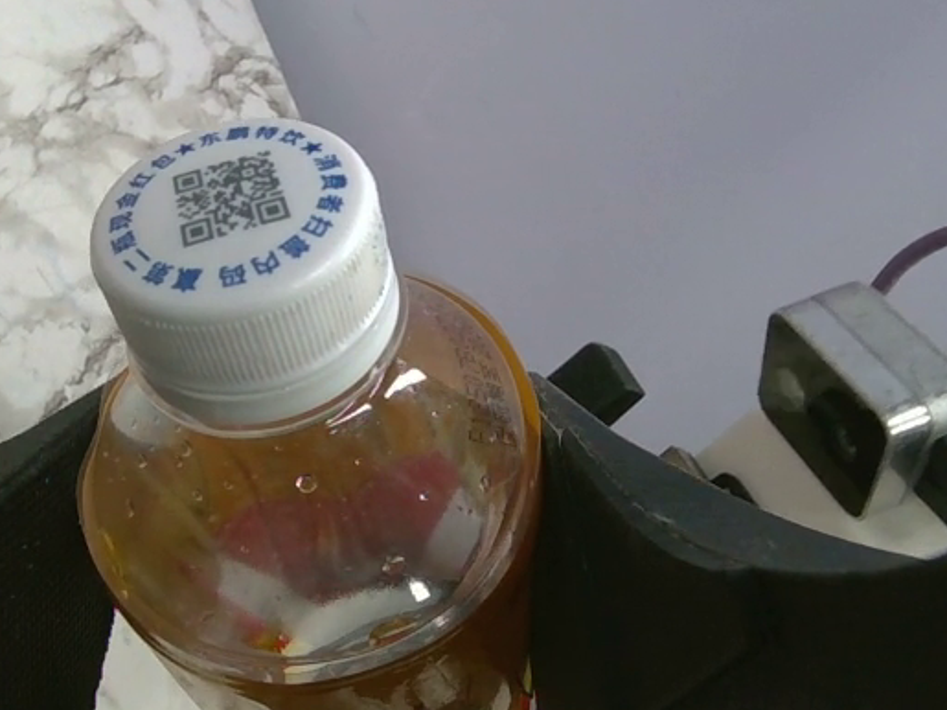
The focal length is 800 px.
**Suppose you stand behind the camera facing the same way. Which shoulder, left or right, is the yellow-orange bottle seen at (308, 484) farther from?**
right

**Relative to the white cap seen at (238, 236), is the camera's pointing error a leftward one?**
no

